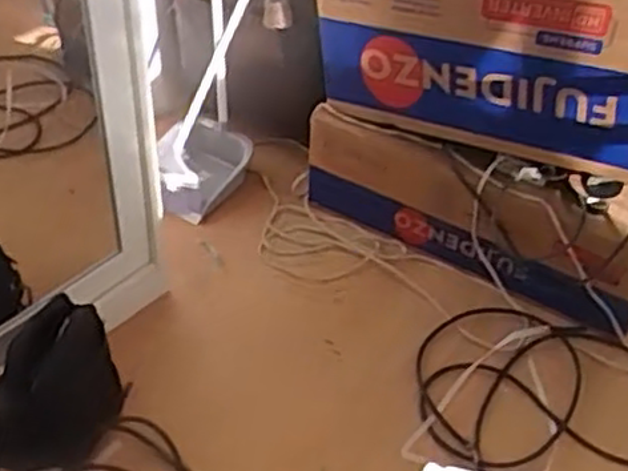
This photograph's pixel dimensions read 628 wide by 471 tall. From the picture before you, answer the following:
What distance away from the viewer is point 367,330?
1770mm

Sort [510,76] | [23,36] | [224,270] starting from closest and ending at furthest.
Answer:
[510,76] → [224,270] → [23,36]

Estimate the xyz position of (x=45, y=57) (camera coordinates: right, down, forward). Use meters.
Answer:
(-0.756, -0.503, 2.466)

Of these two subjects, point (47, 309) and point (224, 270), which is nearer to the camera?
point (47, 309)

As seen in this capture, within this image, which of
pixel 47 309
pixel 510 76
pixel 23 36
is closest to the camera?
pixel 47 309

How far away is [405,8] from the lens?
1713 mm

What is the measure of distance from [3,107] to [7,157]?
0.701ft

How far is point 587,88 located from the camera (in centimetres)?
156.2

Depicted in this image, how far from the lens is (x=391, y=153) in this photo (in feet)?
6.299

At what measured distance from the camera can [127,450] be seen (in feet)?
4.895

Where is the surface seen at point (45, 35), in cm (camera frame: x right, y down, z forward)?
(-77.3, -58.0, 252.0)

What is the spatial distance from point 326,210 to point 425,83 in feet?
1.426

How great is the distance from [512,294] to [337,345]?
40.9 centimetres

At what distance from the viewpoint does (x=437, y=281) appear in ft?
6.148

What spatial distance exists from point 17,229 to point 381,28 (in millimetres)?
947

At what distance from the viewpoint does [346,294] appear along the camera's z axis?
6.067 feet

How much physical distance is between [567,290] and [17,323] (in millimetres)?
1086

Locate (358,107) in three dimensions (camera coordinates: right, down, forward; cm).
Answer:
(10.1, -29.0, 192.4)

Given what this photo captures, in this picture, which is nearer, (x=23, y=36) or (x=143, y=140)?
(x=143, y=140)

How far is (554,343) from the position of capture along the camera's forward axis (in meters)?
1.738

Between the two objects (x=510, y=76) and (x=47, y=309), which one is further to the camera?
(x=510, y=76)

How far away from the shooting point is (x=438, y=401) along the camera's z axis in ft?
5.436

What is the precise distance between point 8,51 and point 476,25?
1533mm
